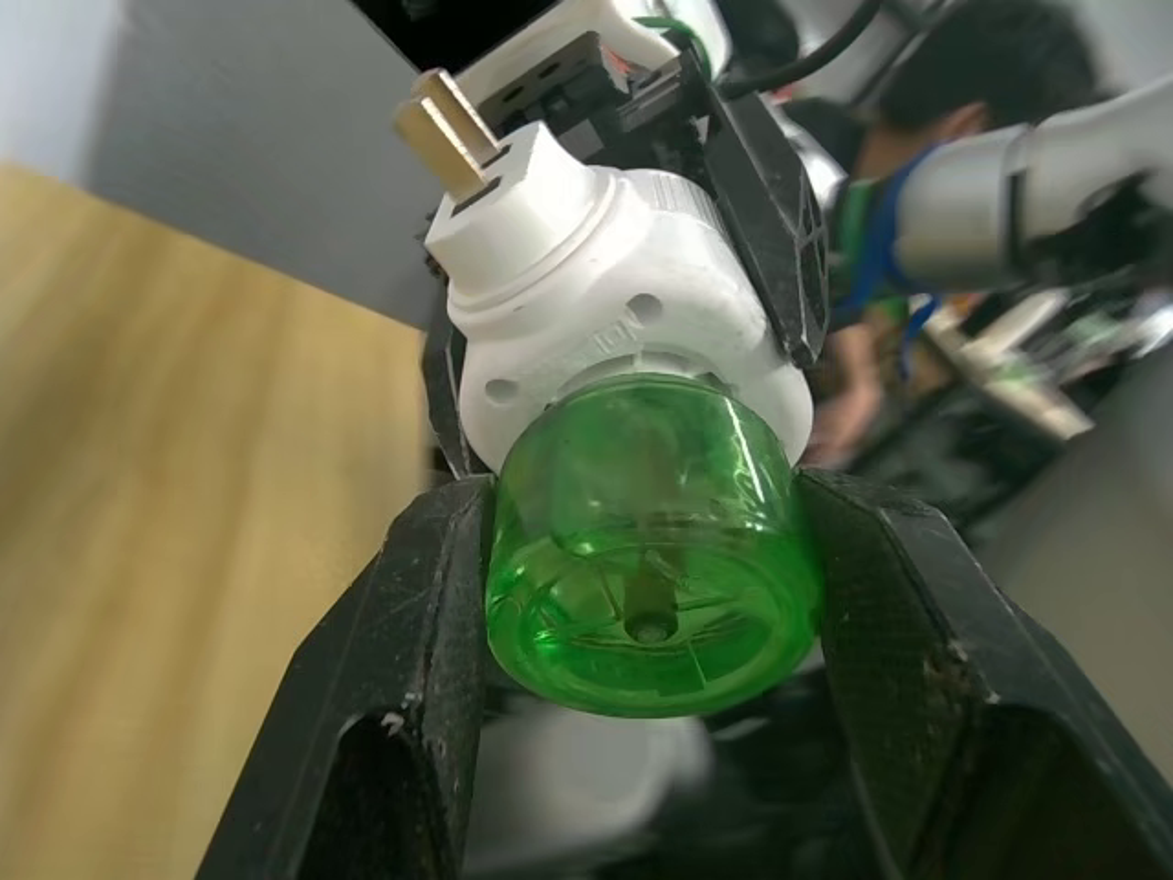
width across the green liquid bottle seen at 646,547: 3.9cm
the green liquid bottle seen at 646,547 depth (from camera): 8.4cm
